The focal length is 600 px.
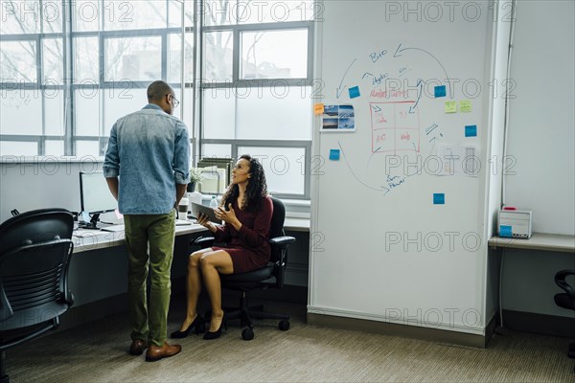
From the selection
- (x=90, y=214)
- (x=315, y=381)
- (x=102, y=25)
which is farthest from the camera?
(x=102, y=25)

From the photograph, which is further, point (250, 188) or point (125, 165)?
point (250, 188)

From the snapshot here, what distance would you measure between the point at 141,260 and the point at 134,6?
2.29 m

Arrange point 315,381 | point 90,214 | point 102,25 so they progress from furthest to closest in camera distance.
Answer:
point 102,25
point 90,214
point 315,381

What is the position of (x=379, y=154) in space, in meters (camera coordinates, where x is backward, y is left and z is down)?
(-3.55, -0.54, -0.22)

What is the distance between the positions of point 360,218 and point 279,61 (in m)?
1.49

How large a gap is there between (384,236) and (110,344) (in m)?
1.69

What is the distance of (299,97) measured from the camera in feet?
14.4

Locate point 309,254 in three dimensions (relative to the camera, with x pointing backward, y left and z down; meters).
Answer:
(-3.95, -0.14, 0.41)

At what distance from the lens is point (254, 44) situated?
4.53 meters

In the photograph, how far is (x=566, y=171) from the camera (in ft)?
12.0

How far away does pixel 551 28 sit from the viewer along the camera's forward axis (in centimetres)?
365

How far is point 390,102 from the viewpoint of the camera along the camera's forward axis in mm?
3516

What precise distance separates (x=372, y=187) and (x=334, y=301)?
753mm

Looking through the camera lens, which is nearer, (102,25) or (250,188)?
(250,188)

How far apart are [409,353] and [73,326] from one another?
2.00 metres

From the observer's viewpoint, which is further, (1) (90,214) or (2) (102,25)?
(2) (102,25)

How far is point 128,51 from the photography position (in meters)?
4.54

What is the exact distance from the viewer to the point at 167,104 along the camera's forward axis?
124 inches

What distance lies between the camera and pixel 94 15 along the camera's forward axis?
14.1ft

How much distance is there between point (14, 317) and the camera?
2326mm

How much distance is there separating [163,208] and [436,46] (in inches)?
69.8

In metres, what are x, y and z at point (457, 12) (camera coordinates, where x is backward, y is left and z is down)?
(-3.36, -0.95, -1.00)
